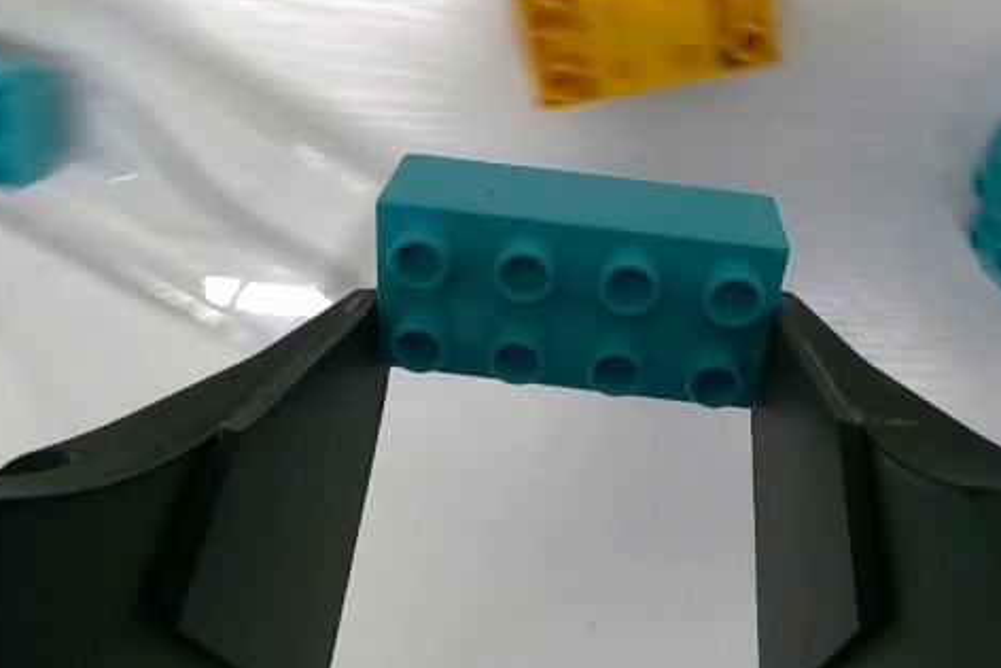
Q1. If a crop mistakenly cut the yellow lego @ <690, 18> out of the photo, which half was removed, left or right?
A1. right

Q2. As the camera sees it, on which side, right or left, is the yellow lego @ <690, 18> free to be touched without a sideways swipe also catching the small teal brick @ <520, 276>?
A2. right

